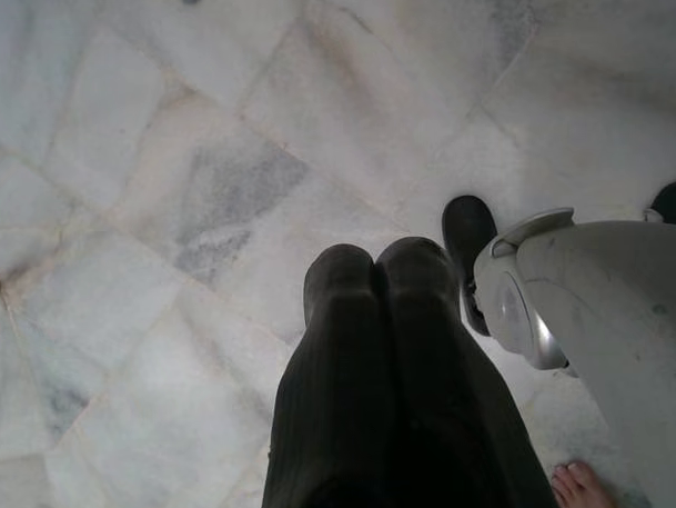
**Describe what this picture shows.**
Two dark gripper fingers reach over a pale, veined stone floor, with a grey-white object, a dark shoe and some bare toes on the right.

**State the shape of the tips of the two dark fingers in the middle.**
Rounded

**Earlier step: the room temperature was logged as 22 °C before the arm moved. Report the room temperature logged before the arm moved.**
22 °C

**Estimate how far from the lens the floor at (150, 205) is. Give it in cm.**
68.7 cm

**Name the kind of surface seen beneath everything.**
It is a pale marble-like floor with grey patches and visible joints.

